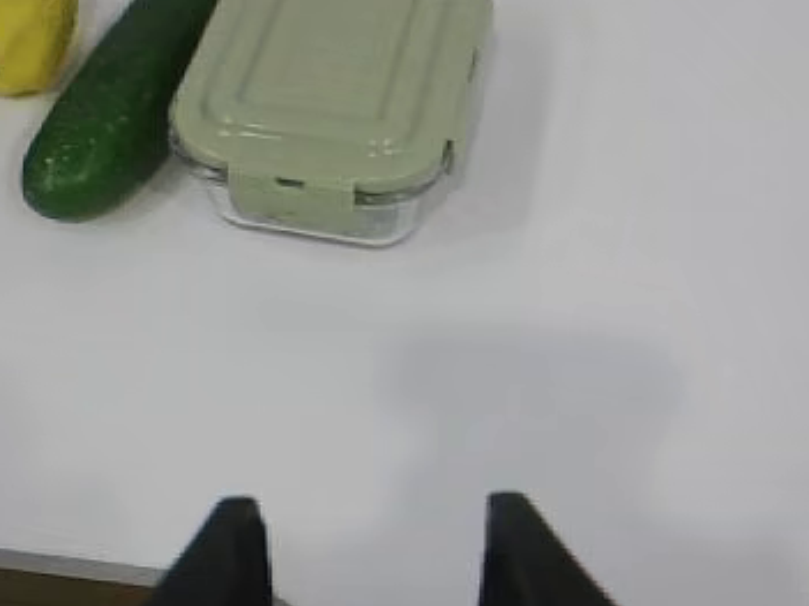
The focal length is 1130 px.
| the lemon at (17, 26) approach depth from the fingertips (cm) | 38.1 |
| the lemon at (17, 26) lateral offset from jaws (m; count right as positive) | -0.136 |
